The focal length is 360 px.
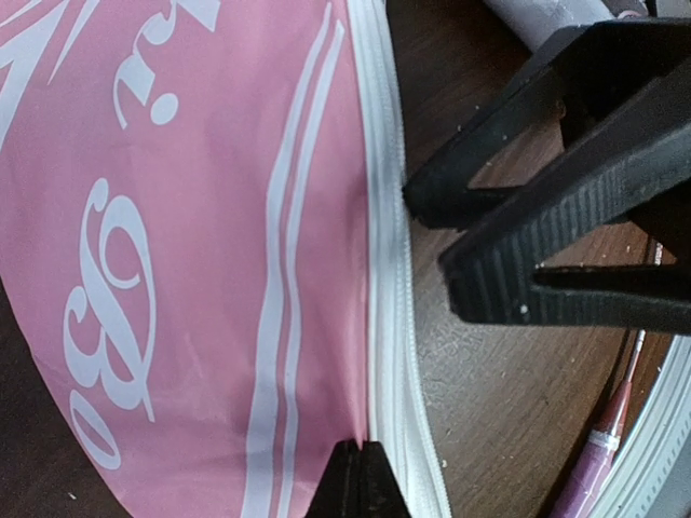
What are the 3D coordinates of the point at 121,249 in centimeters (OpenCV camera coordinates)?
(-9.9, -0.9, 13.2)

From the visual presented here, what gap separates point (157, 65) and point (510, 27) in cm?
21.6

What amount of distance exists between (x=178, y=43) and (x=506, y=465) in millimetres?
287

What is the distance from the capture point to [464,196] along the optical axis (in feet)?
0.320

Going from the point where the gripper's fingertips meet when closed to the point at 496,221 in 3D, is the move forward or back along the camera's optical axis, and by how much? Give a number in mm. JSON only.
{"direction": "back", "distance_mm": 35}

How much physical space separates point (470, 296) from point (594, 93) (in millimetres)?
79

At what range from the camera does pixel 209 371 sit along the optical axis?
0.457 ft

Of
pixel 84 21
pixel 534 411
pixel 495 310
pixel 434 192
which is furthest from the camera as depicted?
pixel 534 411

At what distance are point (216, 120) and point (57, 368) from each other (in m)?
0.131

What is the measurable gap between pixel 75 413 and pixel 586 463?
0.298 m

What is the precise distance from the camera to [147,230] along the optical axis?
135mm

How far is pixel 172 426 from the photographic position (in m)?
0.133

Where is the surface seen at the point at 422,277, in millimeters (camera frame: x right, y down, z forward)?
(33, 4, 174)

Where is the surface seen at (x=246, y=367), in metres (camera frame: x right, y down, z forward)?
(-0.044, 0.040, 0.140)

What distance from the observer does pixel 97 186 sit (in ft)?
0.425

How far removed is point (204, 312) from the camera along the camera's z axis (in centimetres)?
14.0

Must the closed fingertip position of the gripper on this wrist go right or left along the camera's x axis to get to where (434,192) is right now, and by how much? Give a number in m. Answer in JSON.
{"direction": "right", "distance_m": 0.021}

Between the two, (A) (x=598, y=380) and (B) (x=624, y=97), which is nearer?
(B) (x=624, y=97)

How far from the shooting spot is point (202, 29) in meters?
0.135

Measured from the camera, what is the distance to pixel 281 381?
5.43 inches

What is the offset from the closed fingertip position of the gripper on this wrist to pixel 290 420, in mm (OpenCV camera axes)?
(-27, 8, 44)

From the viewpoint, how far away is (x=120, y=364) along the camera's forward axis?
13.2cm

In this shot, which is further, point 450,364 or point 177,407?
point 450,364

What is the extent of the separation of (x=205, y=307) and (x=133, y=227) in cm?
4.7

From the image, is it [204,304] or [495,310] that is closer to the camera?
[495,310]

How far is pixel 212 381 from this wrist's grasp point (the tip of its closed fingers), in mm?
76

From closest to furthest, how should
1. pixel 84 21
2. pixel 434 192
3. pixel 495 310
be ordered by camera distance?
1. pixel 495 310
2. pixel 434 192
3. pixel 84 21
